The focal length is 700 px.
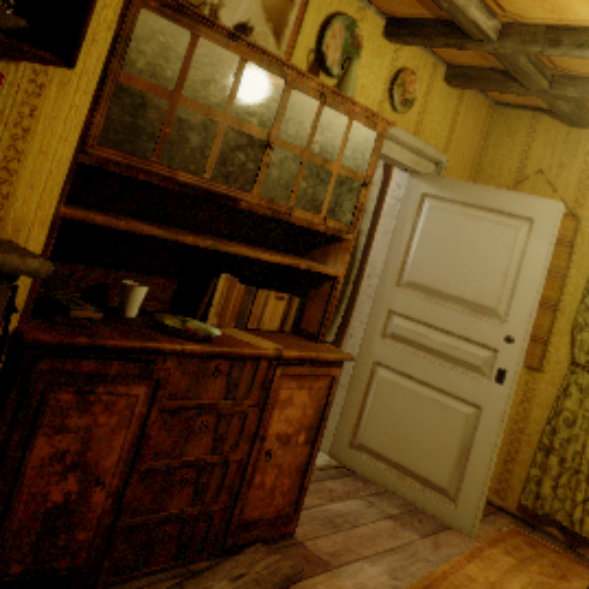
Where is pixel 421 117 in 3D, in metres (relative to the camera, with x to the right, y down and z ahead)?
(0.89, -1.26, 4.74)

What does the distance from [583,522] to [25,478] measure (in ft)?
12.1

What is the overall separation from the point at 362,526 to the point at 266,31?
9.18 feet

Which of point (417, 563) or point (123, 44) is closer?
point (123, 44)

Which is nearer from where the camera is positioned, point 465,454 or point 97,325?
point 97,325

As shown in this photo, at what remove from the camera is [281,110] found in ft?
9.68

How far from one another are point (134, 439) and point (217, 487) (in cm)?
72

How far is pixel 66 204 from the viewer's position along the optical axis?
8.62 feet

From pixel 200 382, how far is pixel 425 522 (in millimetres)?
2252

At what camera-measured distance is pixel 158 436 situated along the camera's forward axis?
290 centimetres

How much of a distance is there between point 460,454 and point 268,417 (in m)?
1.69

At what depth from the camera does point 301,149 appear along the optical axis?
3226 millimetres

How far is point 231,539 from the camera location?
3446 millimetres

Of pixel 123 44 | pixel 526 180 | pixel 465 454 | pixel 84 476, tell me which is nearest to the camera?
pixel 123 44

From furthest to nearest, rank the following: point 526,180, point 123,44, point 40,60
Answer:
1. point 526,180
2. point 123,44
3. point 40,60

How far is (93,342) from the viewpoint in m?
2.49

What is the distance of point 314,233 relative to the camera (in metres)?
3.89

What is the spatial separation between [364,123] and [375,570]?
7.32ft

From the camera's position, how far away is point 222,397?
3142 mm

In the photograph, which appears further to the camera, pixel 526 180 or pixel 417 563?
pixel 526 180

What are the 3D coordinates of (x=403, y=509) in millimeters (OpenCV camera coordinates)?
(696, 1293, 4734)

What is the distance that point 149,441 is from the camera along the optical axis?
2.86m

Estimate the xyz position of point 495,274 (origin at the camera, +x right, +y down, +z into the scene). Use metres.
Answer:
(1.29, -0.16, 4.50)
